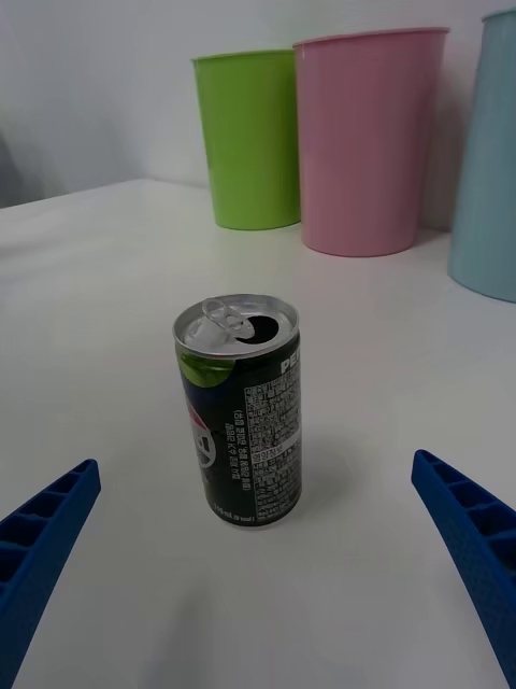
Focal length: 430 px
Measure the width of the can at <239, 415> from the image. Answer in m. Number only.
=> 0.049
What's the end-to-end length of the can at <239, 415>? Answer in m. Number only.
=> 0.112
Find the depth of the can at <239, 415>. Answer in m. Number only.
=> 0.168
